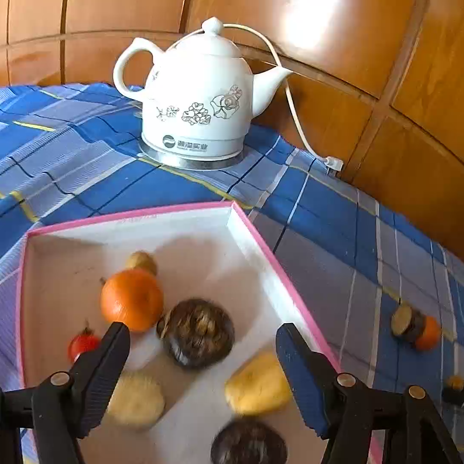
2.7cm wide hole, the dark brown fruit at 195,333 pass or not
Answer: No
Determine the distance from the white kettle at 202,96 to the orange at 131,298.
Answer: Around 23.2cm
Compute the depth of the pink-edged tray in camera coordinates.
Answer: Around 23.1cm
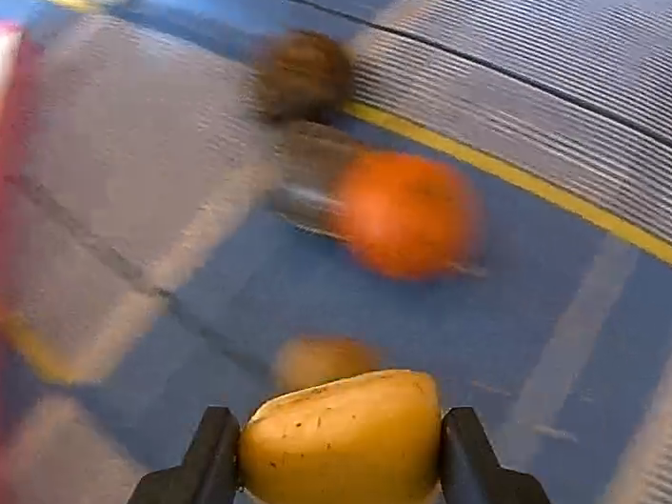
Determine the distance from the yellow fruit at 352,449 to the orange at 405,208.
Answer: Around 8.7cm
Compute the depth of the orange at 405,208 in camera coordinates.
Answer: Around 17.2cm
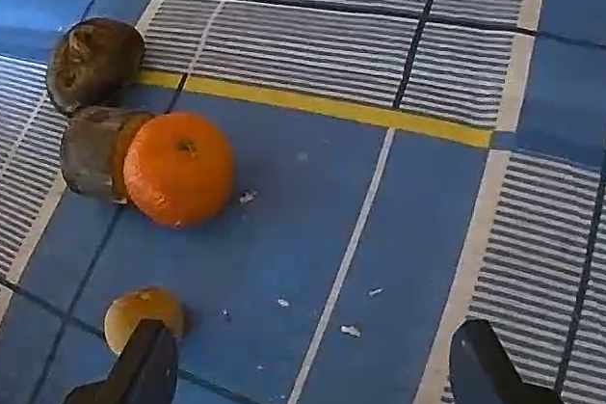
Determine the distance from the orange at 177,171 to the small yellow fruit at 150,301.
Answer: Around 4.3cm
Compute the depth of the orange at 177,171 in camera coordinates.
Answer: Around 19.1cm
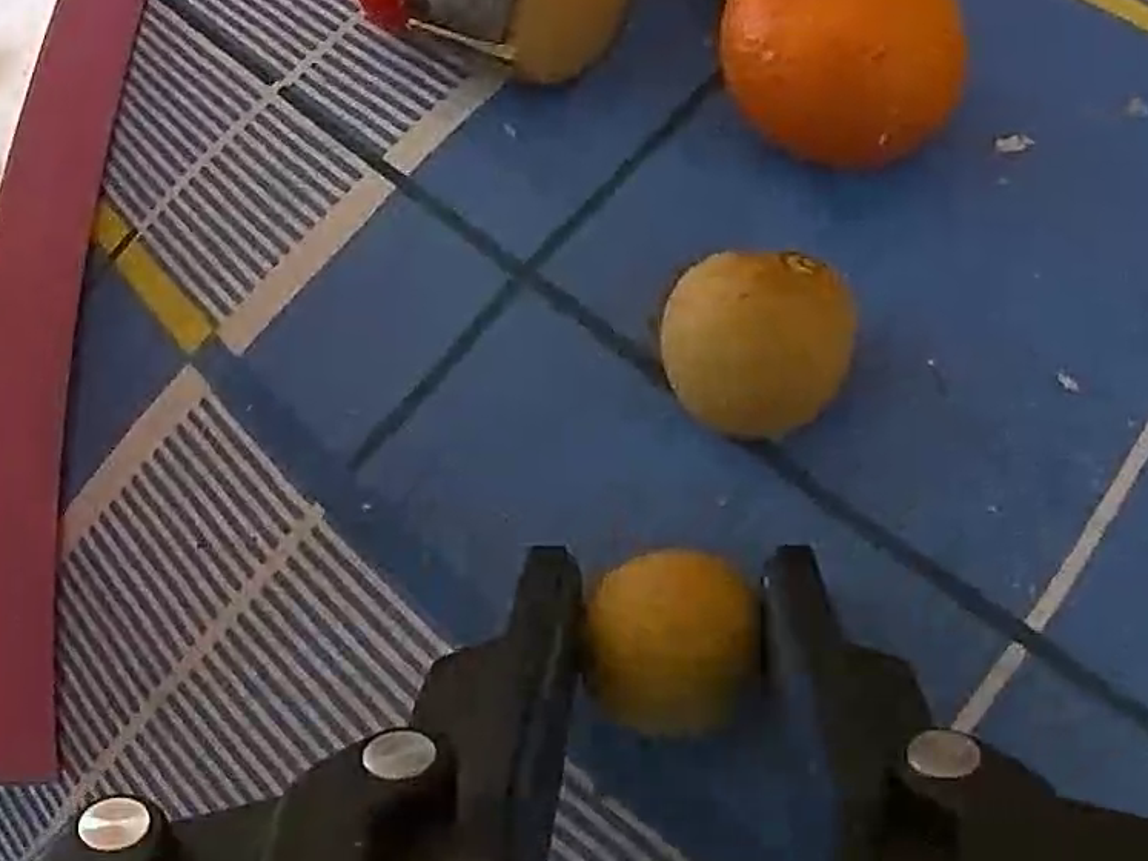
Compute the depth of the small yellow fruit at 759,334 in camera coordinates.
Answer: Around 12.1cm
